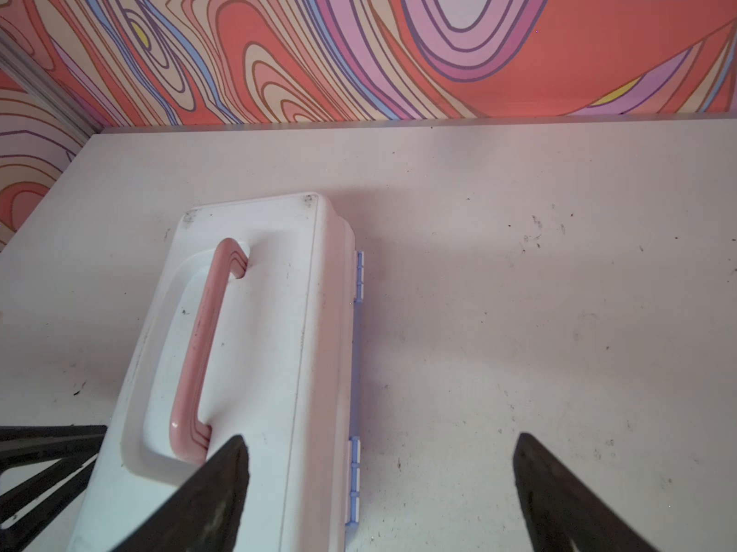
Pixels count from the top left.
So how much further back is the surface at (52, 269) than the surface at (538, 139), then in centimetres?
Estimated 7.6cm.
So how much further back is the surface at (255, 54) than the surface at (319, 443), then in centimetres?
Estimated 27.9cm.
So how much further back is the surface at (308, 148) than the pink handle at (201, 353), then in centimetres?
Estimated 27.9cm.
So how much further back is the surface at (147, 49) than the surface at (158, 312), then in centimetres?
Estimated 25.5cm.
